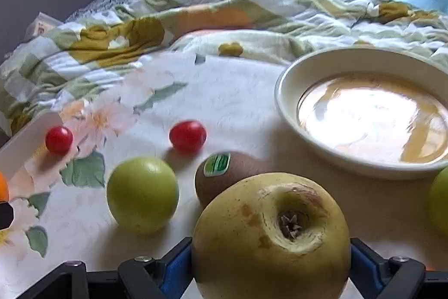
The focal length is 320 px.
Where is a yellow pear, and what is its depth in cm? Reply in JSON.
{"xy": [270, 243], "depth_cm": 10.0}
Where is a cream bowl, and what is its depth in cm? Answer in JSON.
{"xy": [311, 69], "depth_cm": 33.0}
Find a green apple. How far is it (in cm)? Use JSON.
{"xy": [141, 186], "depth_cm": 19.9}
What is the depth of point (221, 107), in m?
0.329
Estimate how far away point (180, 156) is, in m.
0.280
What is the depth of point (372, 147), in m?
0.264
